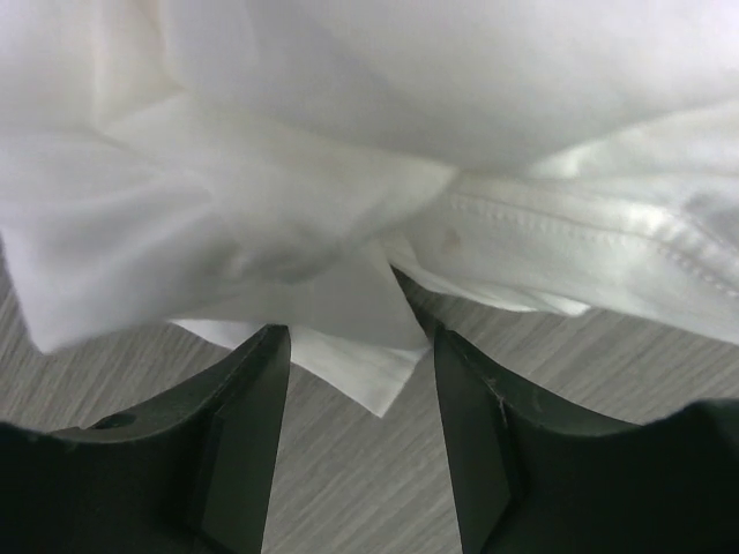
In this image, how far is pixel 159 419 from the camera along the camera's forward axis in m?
0.071

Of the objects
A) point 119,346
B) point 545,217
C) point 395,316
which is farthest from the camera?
point 119,346

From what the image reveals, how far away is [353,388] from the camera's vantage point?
0.161 m

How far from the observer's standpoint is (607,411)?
15.5 cm

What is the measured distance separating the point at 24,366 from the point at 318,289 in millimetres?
139

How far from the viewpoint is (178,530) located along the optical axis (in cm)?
6.8

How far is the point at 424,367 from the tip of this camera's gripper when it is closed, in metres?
0.027

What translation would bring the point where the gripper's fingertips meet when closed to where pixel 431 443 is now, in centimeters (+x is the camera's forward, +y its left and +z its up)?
(2.1, -2.6, -4.4)

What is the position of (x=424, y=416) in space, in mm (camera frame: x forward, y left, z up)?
(166, -20, -50)

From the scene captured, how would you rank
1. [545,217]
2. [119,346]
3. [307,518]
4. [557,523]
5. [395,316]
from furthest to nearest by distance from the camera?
[307,518], [119,346], [395,316], [545,217], [557,523]

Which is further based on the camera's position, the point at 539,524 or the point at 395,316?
the point at 395,316

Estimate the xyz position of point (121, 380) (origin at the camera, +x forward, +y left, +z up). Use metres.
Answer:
(0.179, 0.099, -0.040)

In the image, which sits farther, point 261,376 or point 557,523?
point 261,376

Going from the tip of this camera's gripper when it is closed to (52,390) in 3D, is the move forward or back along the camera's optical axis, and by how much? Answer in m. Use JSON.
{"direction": "forward", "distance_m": 0.037}

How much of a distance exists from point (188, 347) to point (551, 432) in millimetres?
142

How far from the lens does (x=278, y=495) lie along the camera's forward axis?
192 mm

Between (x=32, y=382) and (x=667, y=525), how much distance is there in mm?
222

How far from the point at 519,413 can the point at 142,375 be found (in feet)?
0.501

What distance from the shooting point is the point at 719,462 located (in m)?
0.034

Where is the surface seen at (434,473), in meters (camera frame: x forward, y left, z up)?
(0.176, -0.025, -0.076)

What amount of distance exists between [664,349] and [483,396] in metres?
0.092

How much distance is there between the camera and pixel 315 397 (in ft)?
0.555

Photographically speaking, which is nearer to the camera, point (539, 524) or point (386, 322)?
point (539, 524)

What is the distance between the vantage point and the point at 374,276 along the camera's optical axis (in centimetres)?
13.3

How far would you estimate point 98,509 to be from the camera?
5.0cm

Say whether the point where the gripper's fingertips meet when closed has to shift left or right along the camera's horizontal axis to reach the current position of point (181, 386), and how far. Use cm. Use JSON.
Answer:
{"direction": "left", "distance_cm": 3.5}

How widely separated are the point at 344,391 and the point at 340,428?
0.80 inches
